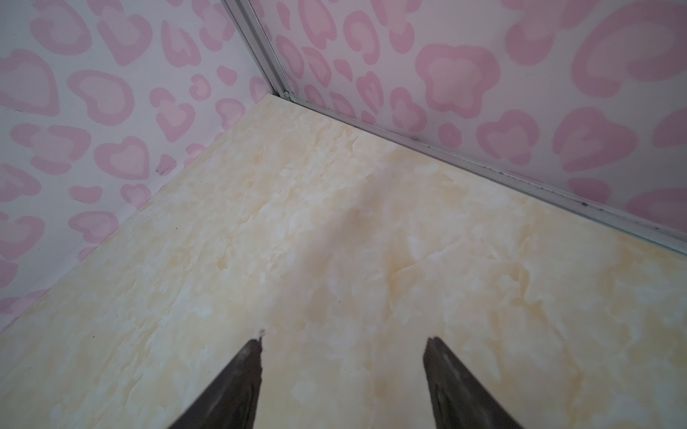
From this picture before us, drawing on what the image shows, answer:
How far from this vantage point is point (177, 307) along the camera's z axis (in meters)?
0.277

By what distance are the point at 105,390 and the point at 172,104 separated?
0.394 m

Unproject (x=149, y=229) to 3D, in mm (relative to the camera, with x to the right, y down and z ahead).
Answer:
(-301, 20, 376)

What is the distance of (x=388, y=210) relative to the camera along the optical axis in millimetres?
251

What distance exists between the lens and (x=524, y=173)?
27.0 centimetres

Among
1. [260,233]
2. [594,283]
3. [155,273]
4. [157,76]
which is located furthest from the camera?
[157,76]

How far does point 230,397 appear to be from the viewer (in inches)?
2.72

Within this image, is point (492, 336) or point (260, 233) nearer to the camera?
point (492, 336)

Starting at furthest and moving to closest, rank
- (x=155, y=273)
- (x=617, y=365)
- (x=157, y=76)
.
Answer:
(x=157, y=76), (x=155, y=273), (x=617, y=365)

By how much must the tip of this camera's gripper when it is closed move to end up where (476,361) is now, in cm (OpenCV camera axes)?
(9.5, 4.4, 7.2)

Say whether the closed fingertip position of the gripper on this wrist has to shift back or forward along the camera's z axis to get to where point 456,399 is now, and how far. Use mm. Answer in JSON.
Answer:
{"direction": "back", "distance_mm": 26}

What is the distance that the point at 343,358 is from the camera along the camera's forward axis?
0.636 ft

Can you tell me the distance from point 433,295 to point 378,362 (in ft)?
0.215

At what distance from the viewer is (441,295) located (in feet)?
0.637

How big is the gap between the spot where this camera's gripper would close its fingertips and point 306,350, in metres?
0.130

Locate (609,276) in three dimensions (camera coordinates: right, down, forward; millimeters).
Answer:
(185, 39, 165)

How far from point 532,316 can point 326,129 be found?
1.008 ft

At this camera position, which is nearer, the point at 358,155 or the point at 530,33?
the point at 530,33

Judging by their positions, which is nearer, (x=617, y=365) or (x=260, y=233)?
(x=617, y=365)

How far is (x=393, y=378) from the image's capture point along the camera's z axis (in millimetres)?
177

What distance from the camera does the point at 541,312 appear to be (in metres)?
0.168

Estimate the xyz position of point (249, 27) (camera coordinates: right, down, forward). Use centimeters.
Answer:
(-16.2, -31.3, 42.6)

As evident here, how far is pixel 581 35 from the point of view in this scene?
0.167 m

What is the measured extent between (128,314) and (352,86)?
42.3 centimetres

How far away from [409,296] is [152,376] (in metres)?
0.267

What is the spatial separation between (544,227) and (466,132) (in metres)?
0.140

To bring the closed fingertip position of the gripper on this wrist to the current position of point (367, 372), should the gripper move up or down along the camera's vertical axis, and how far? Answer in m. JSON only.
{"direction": "down", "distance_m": 0.062}
